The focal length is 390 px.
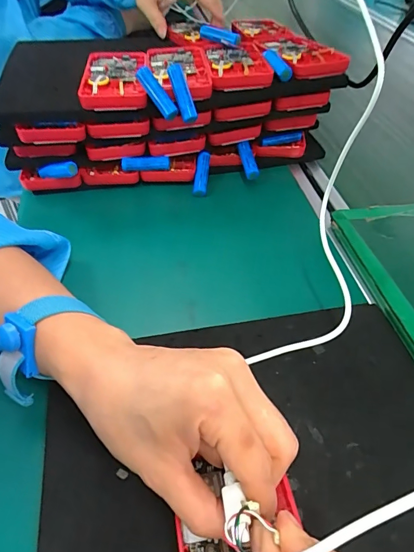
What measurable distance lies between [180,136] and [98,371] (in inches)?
11.78

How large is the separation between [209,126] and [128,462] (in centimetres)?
34.0

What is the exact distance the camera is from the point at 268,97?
397 millimetres

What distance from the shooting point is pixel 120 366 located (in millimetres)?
190

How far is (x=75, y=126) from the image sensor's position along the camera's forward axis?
1.224 feet

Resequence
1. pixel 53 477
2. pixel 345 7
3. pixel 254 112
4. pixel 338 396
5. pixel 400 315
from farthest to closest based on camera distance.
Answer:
1. pixel 345 7
2. pixel 254 112
3. pixel 400 315
4. pixel 338 396
5. pixel 53 477

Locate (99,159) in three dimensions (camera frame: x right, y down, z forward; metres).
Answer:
(-0.113, -0.123, 0.411)

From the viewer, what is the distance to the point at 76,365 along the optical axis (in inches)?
7.86

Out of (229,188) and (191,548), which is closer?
(191,548)

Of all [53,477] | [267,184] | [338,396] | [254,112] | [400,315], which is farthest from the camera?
[267,184]

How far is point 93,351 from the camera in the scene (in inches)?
8.00

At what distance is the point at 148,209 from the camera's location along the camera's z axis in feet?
1.406

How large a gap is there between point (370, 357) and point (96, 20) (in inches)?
27.03

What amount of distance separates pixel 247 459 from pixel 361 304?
0.191 meters

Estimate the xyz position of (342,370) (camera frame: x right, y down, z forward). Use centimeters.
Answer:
(9.5, 6.6, 27.4)

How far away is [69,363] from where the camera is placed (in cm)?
20.1

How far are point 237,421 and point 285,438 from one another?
0.033 meters

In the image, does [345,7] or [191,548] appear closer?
[191,548]

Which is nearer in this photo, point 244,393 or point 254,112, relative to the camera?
point 244,393

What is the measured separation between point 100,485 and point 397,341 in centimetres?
22.1

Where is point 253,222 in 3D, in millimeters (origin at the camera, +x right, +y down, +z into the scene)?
(49, -58, 418)

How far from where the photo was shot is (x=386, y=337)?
290 mm

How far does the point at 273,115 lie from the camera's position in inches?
16.45
